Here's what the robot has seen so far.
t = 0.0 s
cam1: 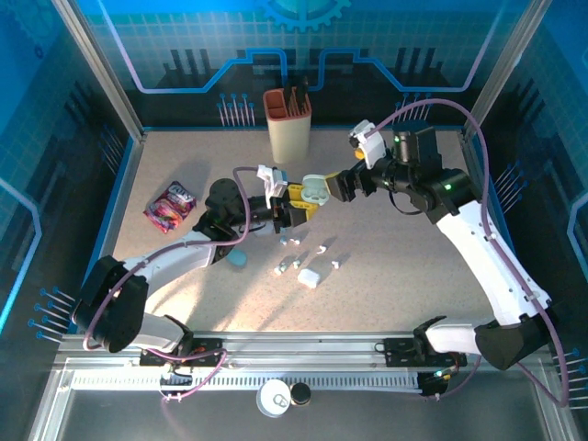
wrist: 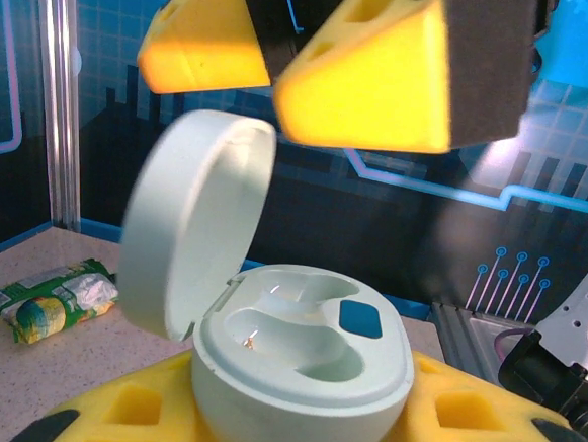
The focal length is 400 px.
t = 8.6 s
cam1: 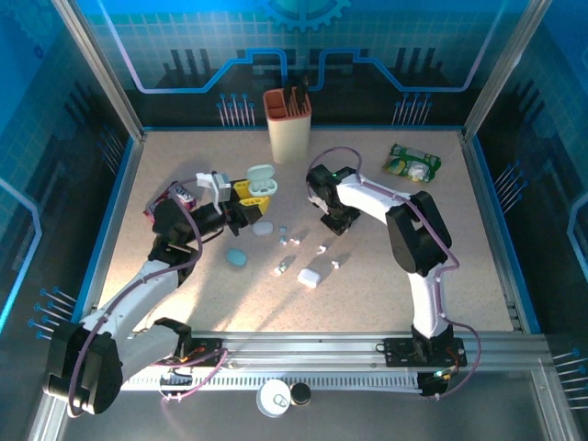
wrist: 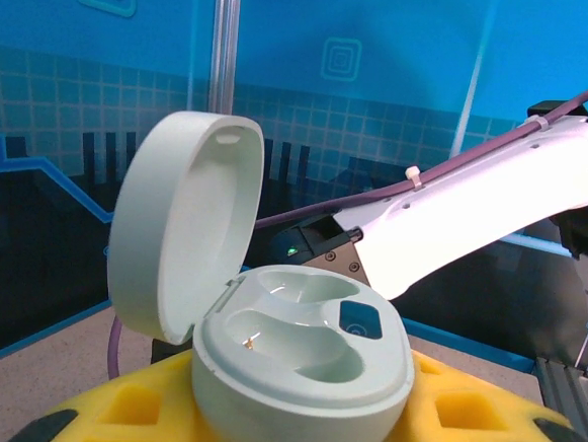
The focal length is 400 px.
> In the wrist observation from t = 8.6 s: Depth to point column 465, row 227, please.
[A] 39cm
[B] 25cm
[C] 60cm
B
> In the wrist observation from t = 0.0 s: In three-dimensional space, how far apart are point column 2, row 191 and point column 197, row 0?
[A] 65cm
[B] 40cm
A
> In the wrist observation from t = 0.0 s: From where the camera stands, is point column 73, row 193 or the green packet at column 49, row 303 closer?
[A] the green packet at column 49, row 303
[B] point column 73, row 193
A
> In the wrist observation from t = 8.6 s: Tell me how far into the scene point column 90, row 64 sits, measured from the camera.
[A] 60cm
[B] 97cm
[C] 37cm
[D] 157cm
A
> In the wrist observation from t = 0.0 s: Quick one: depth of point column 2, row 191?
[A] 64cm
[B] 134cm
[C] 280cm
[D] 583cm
A
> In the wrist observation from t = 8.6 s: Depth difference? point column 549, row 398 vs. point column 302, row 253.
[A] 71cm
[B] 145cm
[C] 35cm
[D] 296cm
C
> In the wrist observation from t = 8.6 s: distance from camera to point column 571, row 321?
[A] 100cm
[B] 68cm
B
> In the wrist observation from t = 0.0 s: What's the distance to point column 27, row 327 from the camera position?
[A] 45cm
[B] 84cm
A
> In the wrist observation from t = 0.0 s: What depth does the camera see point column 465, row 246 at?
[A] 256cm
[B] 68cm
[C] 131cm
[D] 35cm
B
